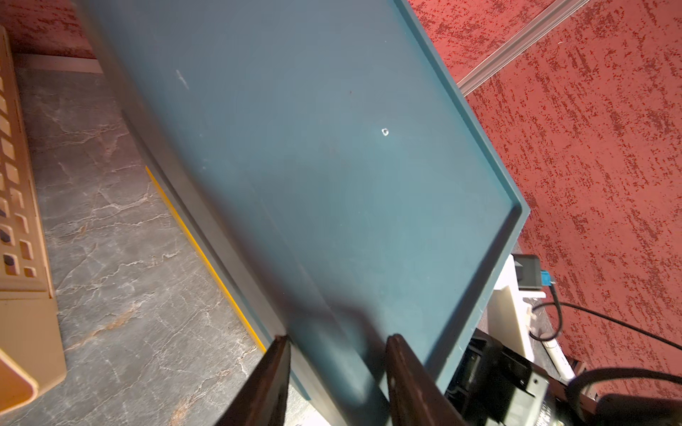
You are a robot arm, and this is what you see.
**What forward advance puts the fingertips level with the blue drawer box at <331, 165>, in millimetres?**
approx. 44 millimetres

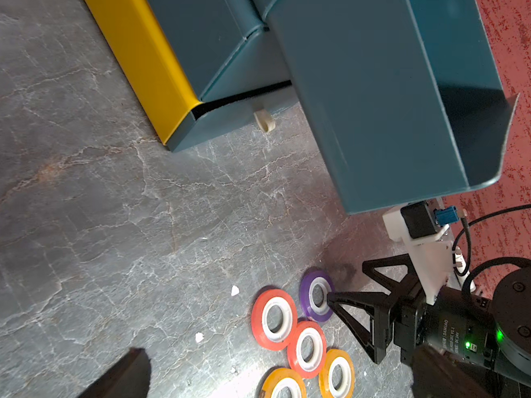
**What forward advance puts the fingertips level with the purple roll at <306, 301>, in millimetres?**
approx. 167 millimetres

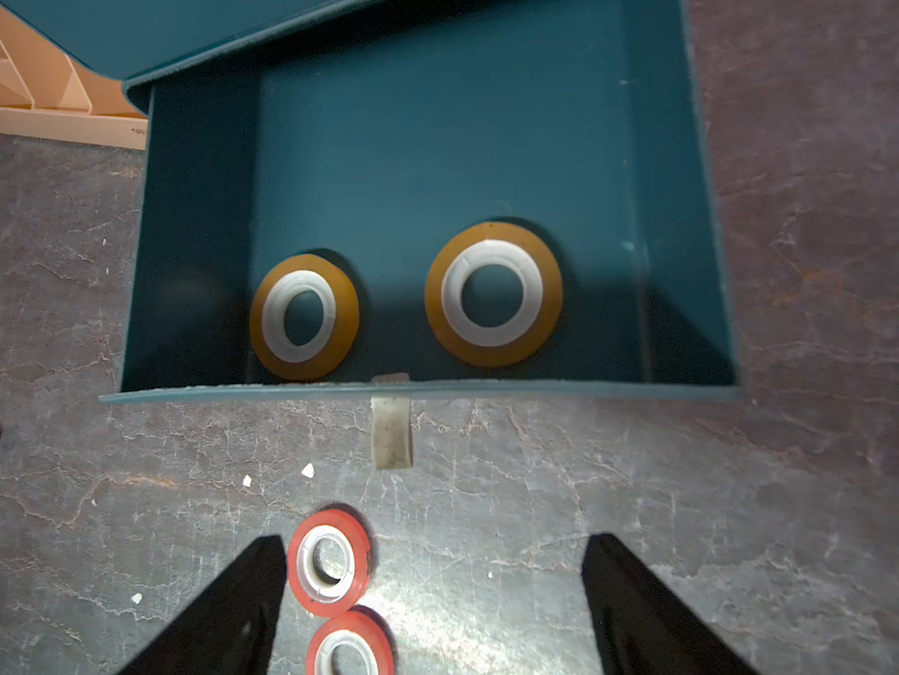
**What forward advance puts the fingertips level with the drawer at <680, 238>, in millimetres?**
approx. 48 millimetres

